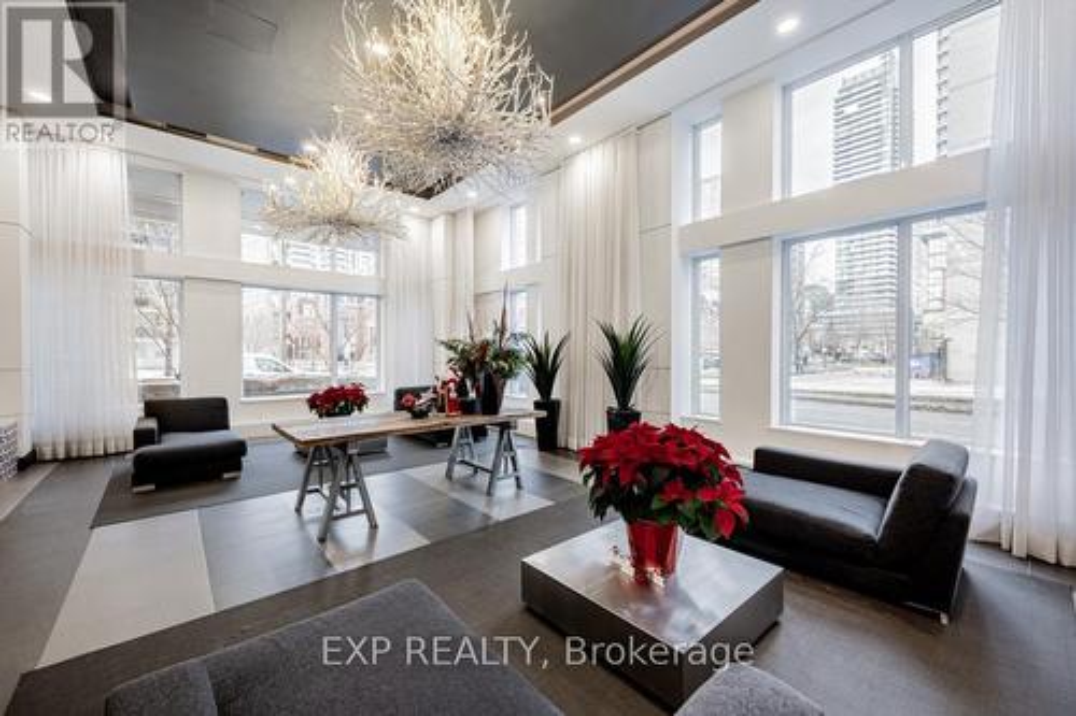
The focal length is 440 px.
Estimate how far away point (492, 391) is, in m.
3.912
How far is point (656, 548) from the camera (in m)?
1.942
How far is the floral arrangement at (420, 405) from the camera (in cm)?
375.7
